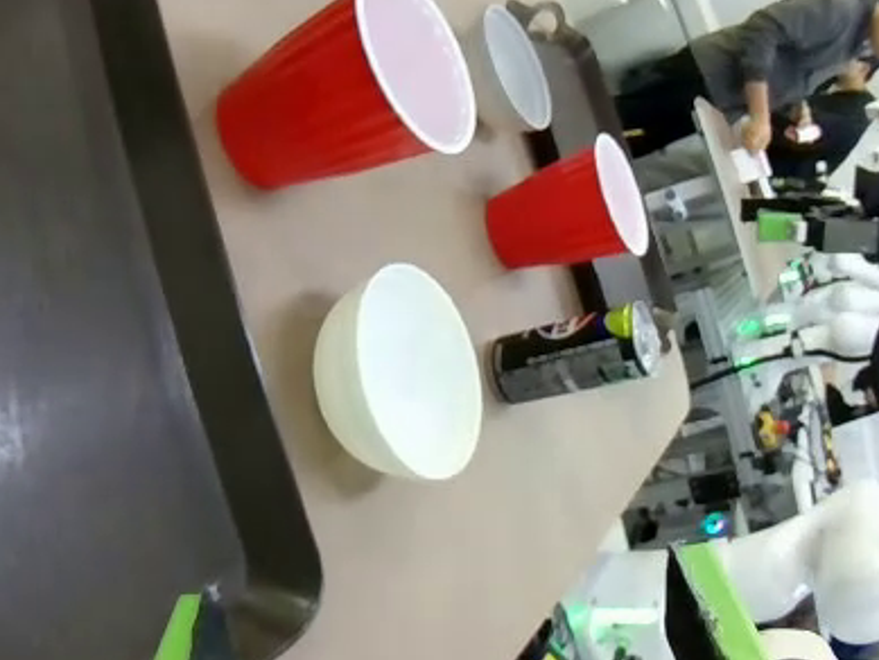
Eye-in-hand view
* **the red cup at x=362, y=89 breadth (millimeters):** 78
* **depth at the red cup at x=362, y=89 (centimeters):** 34.6
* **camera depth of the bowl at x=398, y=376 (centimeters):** 42.2
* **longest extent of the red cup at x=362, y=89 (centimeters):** 12.4
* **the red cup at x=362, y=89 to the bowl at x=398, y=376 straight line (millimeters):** 153
